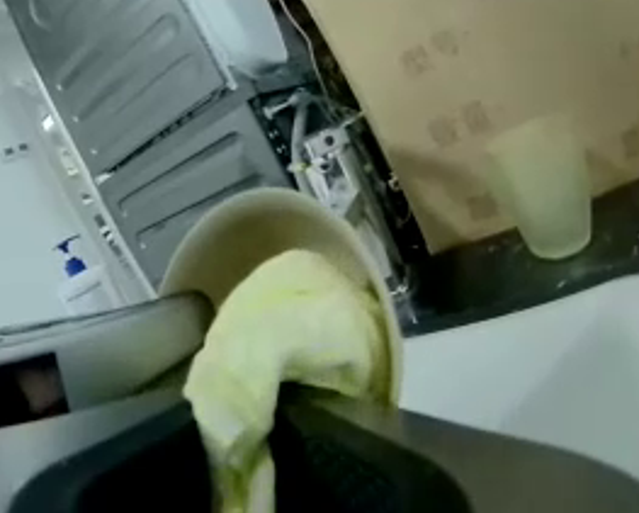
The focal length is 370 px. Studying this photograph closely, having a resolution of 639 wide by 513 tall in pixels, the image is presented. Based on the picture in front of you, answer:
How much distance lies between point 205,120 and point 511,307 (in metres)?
0.60

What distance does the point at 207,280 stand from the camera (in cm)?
16.2

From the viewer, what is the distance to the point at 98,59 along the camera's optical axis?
2.056 feet

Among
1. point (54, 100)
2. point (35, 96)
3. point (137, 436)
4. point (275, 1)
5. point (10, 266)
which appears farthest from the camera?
point (35, 96)

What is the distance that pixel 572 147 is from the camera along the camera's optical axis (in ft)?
0.79

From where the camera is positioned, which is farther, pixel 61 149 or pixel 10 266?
pixel 61 149

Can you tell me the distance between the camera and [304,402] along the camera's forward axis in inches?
3.94

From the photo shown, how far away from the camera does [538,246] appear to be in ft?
0.98

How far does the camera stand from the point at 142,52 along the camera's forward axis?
0.60 m

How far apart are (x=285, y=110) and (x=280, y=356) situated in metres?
0.68

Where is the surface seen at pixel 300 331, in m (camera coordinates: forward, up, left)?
(0.104, -0.021, 0.005)

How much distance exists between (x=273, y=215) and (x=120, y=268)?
2529mm

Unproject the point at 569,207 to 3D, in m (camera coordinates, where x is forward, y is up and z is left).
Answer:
(0.264, 0.031, -0.194)

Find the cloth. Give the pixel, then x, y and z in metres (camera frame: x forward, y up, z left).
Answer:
(258, 426), at (0.093, -0.045, 0.015)

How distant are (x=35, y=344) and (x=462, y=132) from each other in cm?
36.8

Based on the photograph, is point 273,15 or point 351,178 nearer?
point 351,178

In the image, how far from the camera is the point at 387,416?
89 mm

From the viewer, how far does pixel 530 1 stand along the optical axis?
0.866 feet

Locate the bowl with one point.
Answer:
(258, 241)
